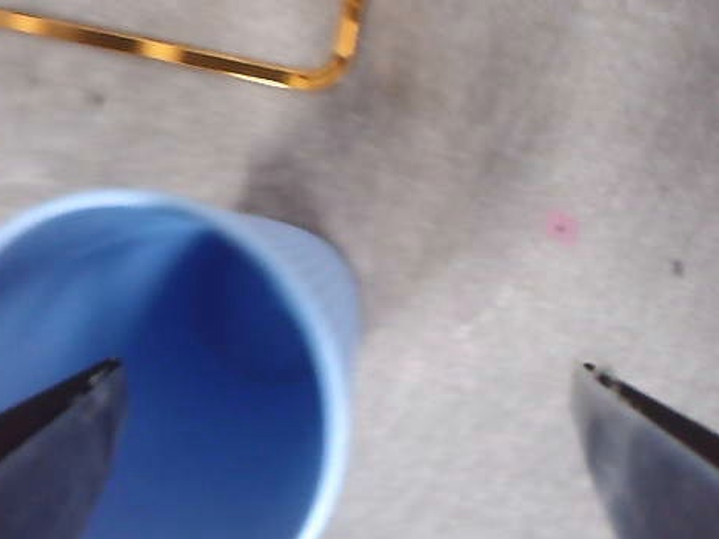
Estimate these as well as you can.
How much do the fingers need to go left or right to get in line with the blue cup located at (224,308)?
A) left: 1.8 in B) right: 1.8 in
A) left: 1.8 in
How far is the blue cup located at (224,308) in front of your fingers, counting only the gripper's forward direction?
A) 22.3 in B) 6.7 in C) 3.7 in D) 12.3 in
C) 3.7 in
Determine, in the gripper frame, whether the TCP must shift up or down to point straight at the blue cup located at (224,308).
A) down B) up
A) down
